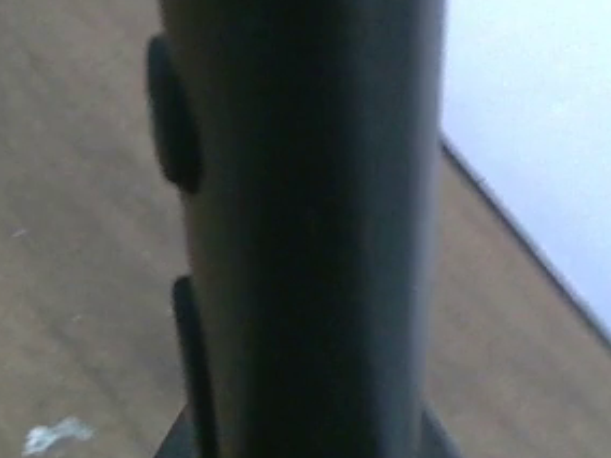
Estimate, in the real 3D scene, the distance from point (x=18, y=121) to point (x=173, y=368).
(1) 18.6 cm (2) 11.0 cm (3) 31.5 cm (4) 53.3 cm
(2) 11.0 cm

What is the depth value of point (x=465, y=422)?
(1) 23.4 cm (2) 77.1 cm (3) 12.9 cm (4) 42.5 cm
(4) 42.5 cm

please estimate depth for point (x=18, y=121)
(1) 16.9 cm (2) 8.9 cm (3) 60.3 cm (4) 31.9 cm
(4) 31.9 cm

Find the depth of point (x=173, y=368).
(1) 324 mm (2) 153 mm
(1) 324 mm

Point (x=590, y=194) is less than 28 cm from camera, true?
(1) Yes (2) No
(2) No

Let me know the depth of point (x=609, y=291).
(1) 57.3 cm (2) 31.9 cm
(1) 57.3 cm

